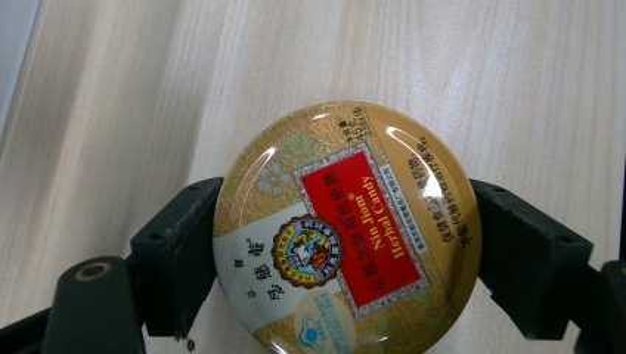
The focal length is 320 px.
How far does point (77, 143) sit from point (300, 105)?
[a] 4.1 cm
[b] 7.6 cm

[b]

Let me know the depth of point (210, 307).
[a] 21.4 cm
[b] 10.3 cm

[b]

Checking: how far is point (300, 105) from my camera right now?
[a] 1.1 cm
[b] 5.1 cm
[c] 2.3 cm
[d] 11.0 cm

[d]

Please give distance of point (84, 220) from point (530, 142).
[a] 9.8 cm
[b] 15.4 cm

[b]

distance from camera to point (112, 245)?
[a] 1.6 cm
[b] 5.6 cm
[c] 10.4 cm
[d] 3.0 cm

[c]

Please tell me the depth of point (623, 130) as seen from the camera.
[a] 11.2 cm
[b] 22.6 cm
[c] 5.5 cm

[a]

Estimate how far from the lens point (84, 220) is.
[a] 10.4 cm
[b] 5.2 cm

[a]

